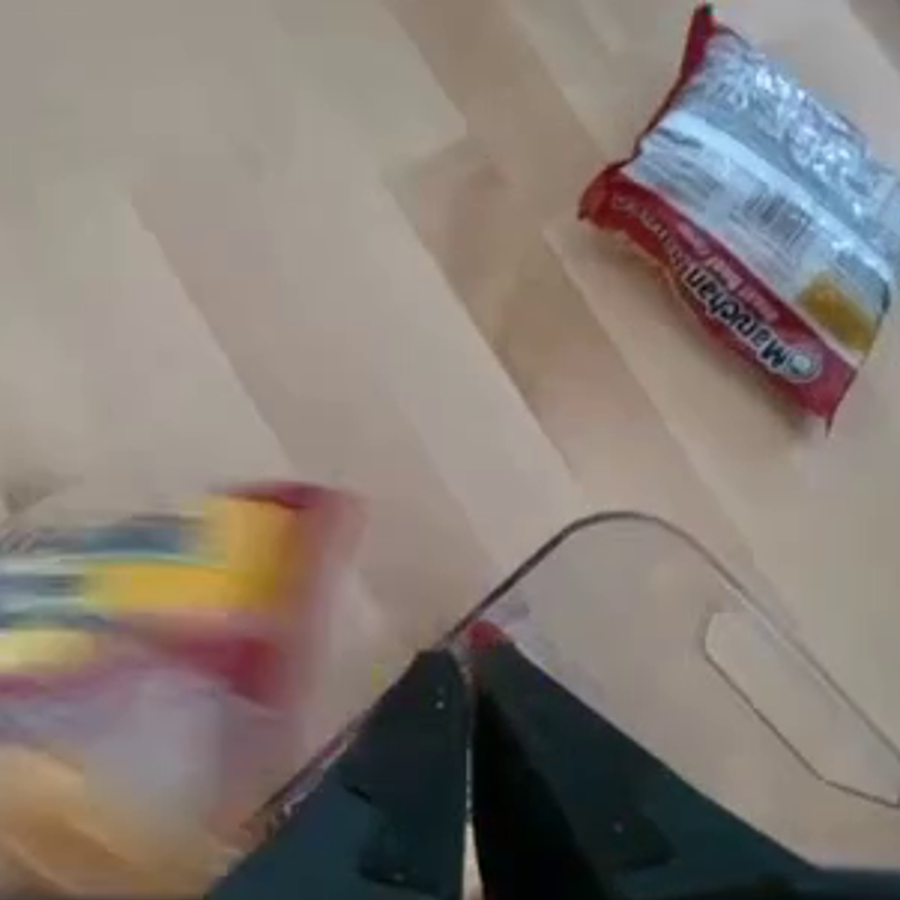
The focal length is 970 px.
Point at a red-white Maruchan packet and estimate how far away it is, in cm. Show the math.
Location: (751, 195)
Endpoints: (649, 122), (884, 312)
Apparent span = √((884 − 649)² + (312 − 122)²) = 302 px
Actual span ≈ 11.7 cm
Depth = focal length × actual span / apparent span = 970 × 11.7 / 302 = 37.6 cm
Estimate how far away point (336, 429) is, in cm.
35.8
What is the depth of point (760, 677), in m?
0.362
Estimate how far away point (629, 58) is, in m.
0.423
